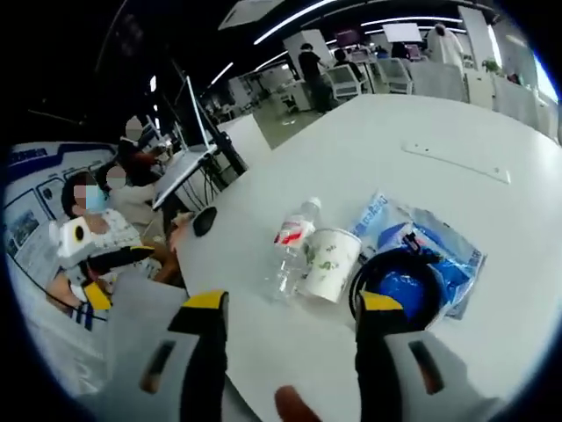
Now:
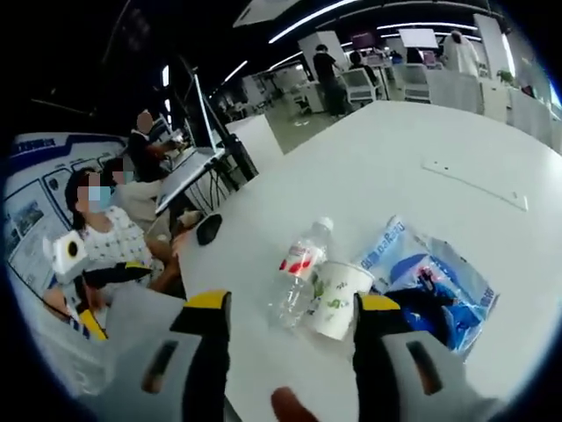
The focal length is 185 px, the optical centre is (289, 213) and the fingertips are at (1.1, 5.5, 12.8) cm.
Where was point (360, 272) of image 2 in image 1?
[346, 236]
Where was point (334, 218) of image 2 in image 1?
[321, 198]
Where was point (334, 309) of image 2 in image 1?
[325, 270]
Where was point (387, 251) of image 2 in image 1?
[373, 221]
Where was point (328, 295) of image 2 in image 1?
[320, 259]
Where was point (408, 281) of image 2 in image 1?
[394, 244]
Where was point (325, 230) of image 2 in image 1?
[314, 207]
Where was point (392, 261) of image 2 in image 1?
[378, 231]
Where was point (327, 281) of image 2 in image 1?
[317, 246]
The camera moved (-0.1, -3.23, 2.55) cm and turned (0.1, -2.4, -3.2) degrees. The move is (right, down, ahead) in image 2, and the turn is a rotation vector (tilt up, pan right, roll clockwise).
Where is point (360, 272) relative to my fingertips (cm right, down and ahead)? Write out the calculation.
In image 1: (346, 236)
Lens distortion: too large to triangulate
Depth by eye: about 18.0 cm
Right of the camera: about 7.6 cm
Down from the camera: about 6.4 cm
Offset = (right, down, depth) - fingertips = (7.6, 6.4, 18.0) - (1.1, 5.5, 12.8) = (6.5, 0.9, 5.2) cm
Would the fingertips close on that exact spot? no
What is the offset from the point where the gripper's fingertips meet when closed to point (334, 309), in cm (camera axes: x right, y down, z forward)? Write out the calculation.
In image 1: (325, 270)
Lens distortion: too large to triangulate
Depth by eye: about 16.7 cm
Right of the camera: about 4.6 cm
Down from the camera: about 9.8 cm
Offset = (right, down, depth) - fingertips = (4.6, 9.8, 16.7) - (1.1, 5.5, 12.8) = (3.5, 4.3, 3.9) cm
Would the fingertips close on that exact spot? no
